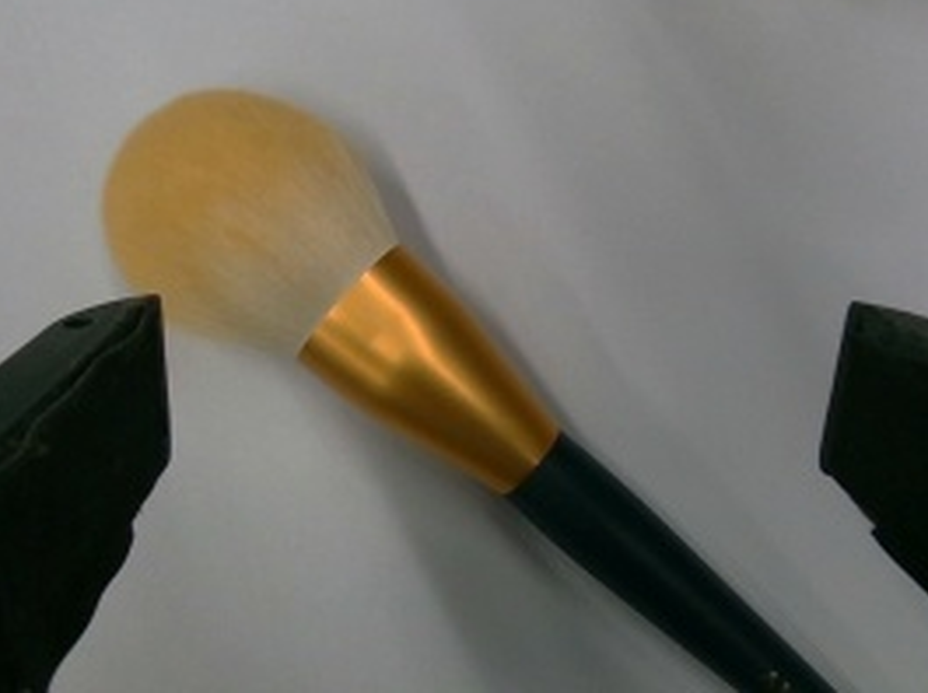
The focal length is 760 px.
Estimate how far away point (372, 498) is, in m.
0.15
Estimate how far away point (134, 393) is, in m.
0.08
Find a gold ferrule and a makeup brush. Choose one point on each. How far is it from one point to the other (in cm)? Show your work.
Gold ferrule: pixel (400, 351), depth ≈ 13.7 cm
Makeup brush: pixel (246, 222), depth ≈ 12.8 cm
Gap in the image plane ≈ 3.4 cm
Depth gap = 13.7 - 12.8 = 0.9 cm
Distance = sqrt(gap in the image plane^2 + depth gap^2) = sqrt(3.4^2 + 0.9^2) = 3.5 cm
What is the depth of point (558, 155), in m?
0.17
